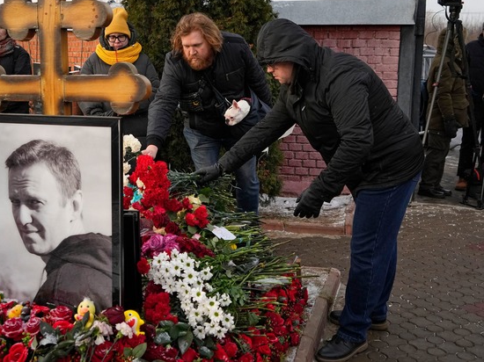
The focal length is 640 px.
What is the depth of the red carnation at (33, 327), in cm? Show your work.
Endpoints: (32, 316), (32, 335)
Real size ≈ 6.7 cm
Apparent size = 335 - 316 = 19 px
Depth = focal length · real size / apparent size = 640 · 6.7 / 19 = 225.7 cm
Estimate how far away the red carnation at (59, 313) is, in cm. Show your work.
Endpoints: (49, 313), (72, 313)
Real size ≈ 8.7 cm
Apparent size = 72 - 49 = 23 px
Depth = focal length · real size / apparent size = 640 · 8.7 / 23 = 242.1 cm
